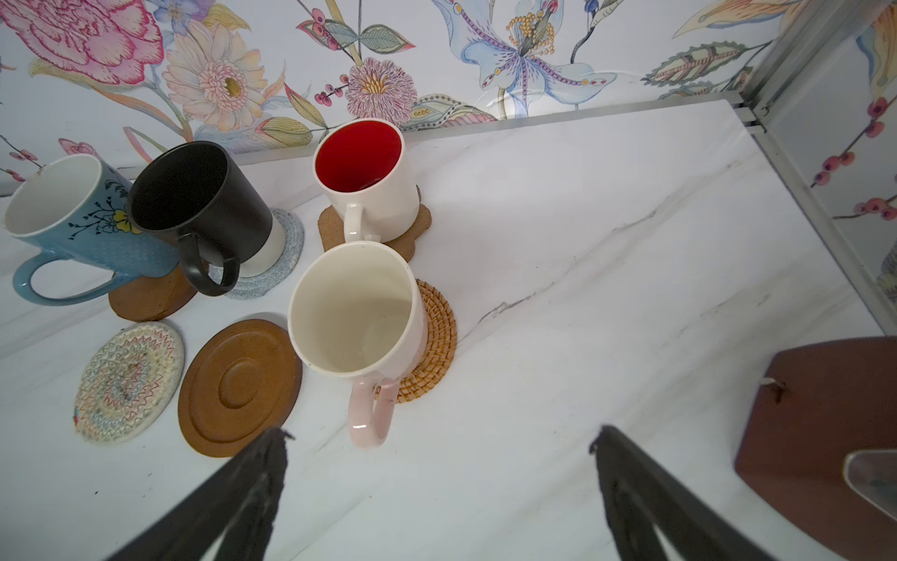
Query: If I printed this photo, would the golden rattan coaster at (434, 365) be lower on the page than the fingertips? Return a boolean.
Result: False
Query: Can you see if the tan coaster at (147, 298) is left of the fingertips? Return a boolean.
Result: True
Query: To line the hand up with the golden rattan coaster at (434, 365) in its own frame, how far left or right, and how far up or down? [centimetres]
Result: 0.5 centimeters left, 10.2 centimeters down
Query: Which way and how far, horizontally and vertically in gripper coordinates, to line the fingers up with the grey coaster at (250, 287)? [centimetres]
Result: 19.8 centimeters left, 7.4 centimeters down
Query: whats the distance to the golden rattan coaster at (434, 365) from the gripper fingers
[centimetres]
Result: 17.7 centimeters
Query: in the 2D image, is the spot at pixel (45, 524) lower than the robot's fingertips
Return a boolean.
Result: True
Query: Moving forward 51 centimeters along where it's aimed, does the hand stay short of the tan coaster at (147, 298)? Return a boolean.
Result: False
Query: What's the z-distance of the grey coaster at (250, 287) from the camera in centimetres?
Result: 32.7 centimeters
